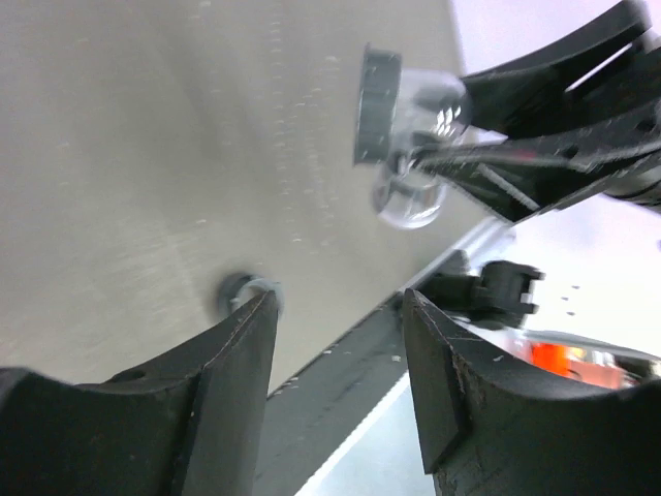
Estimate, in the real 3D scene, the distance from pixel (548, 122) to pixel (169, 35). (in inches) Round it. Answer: 12
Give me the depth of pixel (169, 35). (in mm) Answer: 343
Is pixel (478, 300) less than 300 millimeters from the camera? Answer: no
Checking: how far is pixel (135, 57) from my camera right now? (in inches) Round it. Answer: 13
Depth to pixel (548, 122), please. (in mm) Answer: 255
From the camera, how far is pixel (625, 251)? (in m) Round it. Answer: 0.70
